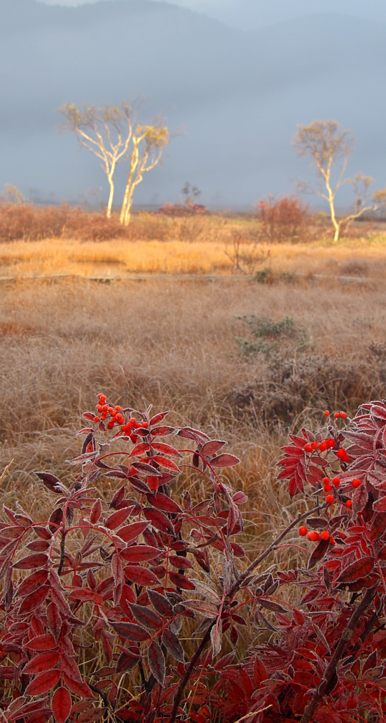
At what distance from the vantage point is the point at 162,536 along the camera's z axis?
34.4 inches

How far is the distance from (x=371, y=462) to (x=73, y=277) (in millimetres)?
7755

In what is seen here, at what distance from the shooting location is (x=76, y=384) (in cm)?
333

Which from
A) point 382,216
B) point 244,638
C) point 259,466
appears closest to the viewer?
point 244,638

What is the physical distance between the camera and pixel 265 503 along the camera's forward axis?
208 centimetres

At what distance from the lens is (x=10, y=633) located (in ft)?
2.60

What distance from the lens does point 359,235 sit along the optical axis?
104 feet

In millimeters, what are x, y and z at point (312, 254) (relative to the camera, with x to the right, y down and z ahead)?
(3441, -3089, 14357)

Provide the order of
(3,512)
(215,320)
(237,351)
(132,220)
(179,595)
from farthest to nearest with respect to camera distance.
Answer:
(132,220) → (215,320) → (237,351) → (3,512) → (179,595)

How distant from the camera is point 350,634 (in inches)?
25.6

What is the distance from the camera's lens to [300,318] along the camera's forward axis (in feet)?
17.6

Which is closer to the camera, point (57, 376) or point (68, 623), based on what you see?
point (68, 623)

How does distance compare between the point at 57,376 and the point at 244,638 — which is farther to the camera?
the point at 57,376

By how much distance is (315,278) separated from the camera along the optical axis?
346 inches

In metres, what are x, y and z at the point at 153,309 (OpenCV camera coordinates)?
(-0.44, -0.58, 5.62)

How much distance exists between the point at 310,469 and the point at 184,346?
340 cm

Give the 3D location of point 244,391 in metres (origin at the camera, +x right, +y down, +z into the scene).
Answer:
(0.33, 0.19, 3.16)

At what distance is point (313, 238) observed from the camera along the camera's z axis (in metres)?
25.9

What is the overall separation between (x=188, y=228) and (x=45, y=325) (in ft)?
56.0

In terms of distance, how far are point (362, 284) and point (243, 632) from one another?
24.9 feet

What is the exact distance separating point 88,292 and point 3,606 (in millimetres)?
5909

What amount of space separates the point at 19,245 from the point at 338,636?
12841mm

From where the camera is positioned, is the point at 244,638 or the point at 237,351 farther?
the point at 237,351
